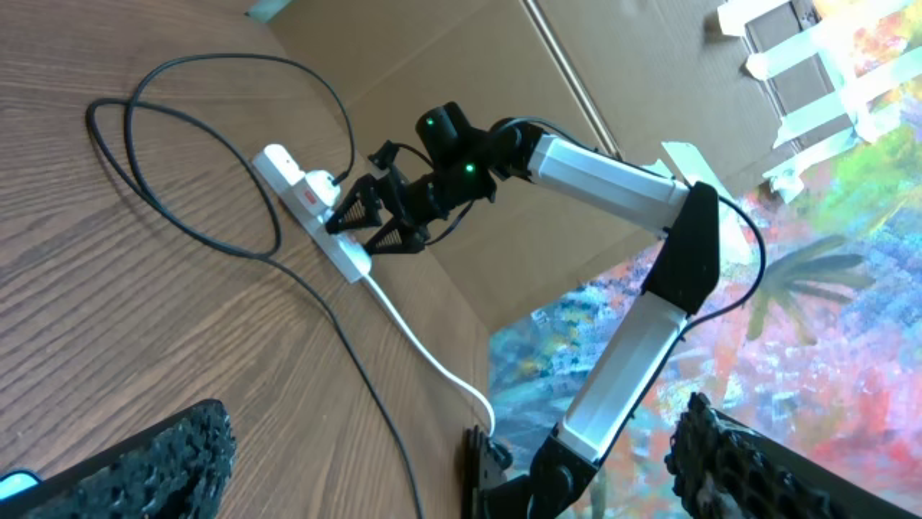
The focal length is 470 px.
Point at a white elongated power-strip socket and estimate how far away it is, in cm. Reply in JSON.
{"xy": [306, 189], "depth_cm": 57.6}
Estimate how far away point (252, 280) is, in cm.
46.5
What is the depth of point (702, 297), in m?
0.48
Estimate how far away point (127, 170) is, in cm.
39.8
